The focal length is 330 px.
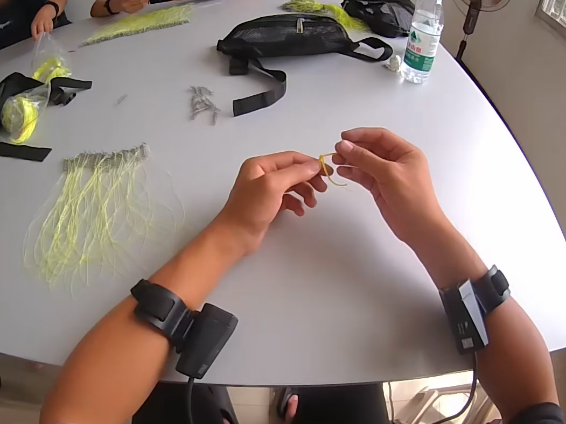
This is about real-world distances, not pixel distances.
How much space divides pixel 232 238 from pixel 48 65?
0.688 meters

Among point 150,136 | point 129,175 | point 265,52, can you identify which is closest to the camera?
point 129,175

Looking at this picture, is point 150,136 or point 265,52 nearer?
point 150,136

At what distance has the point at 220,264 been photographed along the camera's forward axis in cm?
32.3

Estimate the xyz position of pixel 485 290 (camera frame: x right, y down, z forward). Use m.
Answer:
(0.201, 0.070, 0.275)

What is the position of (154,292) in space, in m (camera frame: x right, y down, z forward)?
(-0.114, 0.070, 0.271)

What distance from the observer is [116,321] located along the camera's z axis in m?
0.250

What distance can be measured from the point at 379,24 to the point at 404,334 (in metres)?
0.775

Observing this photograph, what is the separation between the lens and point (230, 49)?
613 mm

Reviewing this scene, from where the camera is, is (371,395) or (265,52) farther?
(265,52)

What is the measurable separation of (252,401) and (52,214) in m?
0.793

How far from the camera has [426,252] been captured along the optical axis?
0.330m

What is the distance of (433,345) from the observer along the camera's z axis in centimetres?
32.0

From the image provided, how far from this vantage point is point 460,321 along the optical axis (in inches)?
10.29

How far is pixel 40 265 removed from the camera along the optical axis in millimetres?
347

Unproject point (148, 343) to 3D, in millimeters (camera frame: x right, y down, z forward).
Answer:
(-117, 112, 254)

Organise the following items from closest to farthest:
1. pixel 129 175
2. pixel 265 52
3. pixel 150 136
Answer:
1. pixel 129 175
2. pixel 150 136
3. pixel 265 52

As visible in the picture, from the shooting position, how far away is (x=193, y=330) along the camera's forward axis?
270 mm

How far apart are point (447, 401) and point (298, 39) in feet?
3.957

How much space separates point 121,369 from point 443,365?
1.081ft

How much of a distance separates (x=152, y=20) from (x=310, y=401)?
3.548 feet

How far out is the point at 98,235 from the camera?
1.241 ft
